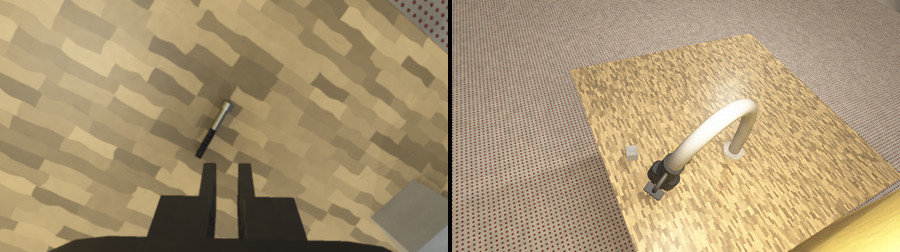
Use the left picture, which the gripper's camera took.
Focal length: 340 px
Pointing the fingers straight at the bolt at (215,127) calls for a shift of 8 mm to the left and 1 mm up.
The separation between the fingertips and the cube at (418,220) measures 164 mm.
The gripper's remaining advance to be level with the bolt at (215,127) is 66 mm.
